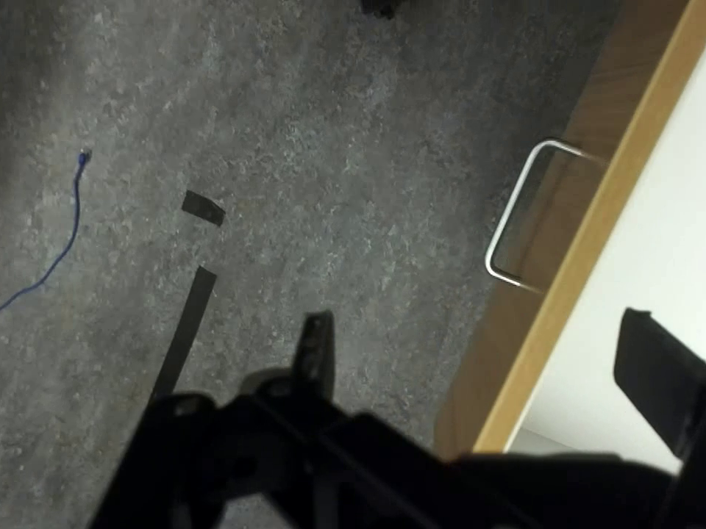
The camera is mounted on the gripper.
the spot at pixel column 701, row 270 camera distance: 41 cm.
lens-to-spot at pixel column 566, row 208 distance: 35 cm.
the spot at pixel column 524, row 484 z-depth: 9 cm.
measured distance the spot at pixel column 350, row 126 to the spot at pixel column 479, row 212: 33 cm.
